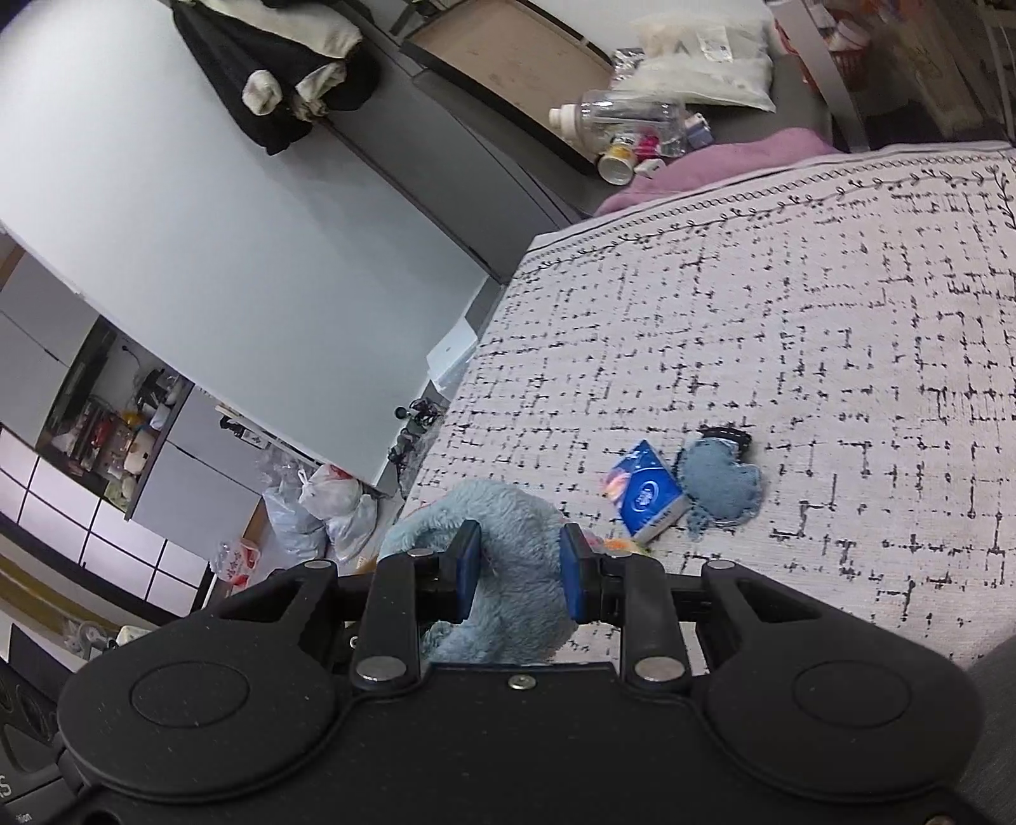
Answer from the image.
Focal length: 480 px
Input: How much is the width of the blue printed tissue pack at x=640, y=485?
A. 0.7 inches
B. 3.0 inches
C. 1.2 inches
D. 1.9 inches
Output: D
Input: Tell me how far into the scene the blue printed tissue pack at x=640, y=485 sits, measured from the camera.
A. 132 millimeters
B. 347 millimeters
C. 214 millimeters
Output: B
